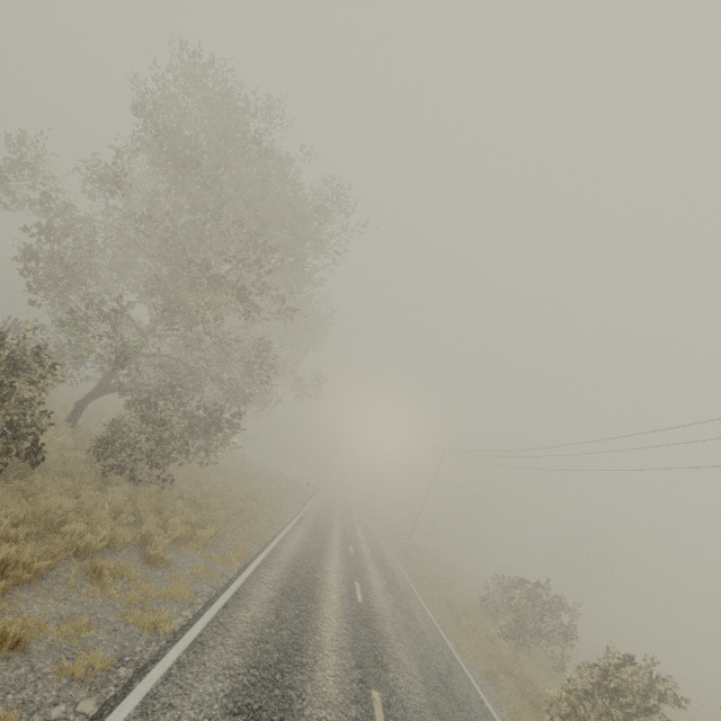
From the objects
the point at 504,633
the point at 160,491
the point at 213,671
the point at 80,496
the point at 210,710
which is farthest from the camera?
the point at 504,633

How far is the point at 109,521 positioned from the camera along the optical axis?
8.73 metres

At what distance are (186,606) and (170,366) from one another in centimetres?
1621

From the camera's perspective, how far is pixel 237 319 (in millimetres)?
29656

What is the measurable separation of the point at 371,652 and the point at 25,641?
7089mm

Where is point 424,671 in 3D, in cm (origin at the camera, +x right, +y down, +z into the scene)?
(163, 798, 923)

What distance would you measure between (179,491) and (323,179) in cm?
1739

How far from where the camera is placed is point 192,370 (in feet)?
61.4

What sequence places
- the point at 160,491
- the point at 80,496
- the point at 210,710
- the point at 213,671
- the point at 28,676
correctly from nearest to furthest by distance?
the point at 28,676 < the point at 210,710 < the point at 213,671 < the point at 80,496 < the point at 160,491

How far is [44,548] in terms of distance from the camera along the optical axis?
6965mm

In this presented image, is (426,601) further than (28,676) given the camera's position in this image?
Yes

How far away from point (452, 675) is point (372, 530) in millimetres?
27010

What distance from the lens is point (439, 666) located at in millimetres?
10195

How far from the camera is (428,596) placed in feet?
63.3

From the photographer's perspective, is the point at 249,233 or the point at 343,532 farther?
the point at 343,532

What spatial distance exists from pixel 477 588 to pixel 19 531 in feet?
108

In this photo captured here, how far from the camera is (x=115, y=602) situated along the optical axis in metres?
6.48

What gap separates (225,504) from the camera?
16172 millimetres

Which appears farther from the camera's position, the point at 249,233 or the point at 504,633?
the point at 504,633

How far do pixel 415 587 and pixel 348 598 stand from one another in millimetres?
9820

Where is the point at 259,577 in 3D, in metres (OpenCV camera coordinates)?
(-2.87, 6.18, 10.27)

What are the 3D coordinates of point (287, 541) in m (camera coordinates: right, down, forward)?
(-3.17, 7.88, 15.71)
